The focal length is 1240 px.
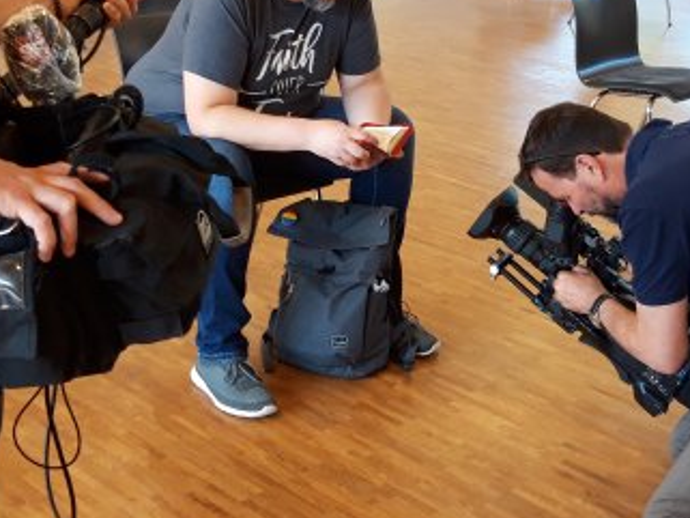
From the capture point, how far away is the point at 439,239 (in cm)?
425

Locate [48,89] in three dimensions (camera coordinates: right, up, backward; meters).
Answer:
(-0.34, 0.20, -1.42)

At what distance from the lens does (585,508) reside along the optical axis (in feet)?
9.07

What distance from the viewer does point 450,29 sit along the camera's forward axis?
7.55m

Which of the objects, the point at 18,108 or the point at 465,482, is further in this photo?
the point at 465,482

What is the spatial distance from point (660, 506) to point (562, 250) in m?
0.54

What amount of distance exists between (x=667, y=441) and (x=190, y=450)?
1134 mm

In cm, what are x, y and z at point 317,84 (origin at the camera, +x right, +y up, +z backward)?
(-7, 45, -316)

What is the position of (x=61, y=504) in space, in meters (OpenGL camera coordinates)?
(-0.62, -0.53, -2.78)

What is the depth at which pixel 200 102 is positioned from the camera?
2.93m

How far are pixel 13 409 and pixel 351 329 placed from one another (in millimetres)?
907

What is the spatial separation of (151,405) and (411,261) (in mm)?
1172

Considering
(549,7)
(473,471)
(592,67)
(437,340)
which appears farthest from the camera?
(549,7)

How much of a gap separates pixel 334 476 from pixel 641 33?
210 inches

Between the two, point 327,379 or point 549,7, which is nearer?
point 327,379

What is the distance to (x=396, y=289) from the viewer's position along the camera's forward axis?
341 centimetres

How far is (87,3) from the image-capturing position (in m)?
1.64

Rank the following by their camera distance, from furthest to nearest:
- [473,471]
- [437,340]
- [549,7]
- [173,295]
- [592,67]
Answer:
[549,7] → [592,67] → [437,340] → [473,471] → [173,295]

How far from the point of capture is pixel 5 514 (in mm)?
2740

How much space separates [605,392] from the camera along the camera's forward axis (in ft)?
10.7

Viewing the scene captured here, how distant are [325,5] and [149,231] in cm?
188

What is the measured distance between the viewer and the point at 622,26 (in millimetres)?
5046
